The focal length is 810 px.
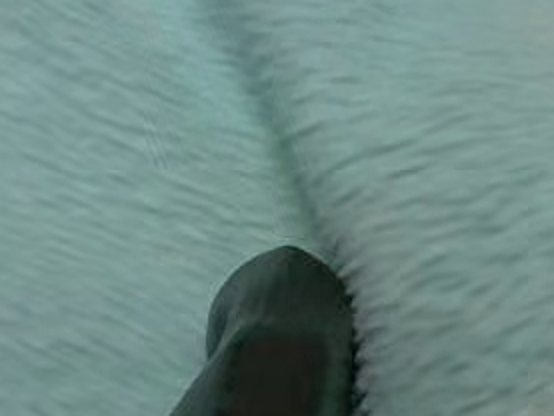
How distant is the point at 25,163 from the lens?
4.11 inches

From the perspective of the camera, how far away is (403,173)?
0.264 feet

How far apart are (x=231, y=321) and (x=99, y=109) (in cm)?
4.3

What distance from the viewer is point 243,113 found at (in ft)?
0.344

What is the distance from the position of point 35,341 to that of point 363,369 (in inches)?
1.54

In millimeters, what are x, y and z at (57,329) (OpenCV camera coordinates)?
(-24, 14, 95)

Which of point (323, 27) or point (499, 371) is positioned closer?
point (499, 371)

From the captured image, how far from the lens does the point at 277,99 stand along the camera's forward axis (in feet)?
0.324

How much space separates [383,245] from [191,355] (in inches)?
1.14

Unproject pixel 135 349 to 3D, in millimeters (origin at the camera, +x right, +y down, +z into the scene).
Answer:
(-16, 16, 94)

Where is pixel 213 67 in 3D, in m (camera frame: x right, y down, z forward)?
(-0.008, -0.018, 0.107)

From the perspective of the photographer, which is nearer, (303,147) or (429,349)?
(429,349)

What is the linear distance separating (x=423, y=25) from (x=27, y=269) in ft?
0.175

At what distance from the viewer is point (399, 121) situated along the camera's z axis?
0.280ft

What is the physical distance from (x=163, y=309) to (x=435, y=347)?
0.038 m

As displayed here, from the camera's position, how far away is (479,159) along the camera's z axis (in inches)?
3.00

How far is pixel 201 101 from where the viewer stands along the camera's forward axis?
10.7cm

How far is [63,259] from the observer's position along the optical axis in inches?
3.92

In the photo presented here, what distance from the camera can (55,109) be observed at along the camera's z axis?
10.7cm

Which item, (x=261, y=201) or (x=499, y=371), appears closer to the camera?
(x=499, y=371)
